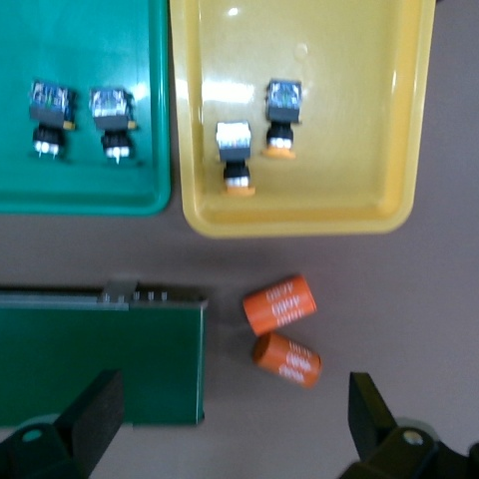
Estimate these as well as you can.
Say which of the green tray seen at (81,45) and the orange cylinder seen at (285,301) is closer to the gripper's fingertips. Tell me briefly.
It's the orange cylinder that's closer.
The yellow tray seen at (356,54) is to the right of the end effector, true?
yes
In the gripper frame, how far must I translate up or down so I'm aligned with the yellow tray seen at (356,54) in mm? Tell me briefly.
It's 233 millimetres up.
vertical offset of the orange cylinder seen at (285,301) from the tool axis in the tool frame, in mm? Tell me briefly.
Move the gripper 48 millimetres down.
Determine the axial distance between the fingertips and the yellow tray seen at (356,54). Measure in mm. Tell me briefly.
About 284 millimetres along the axis.
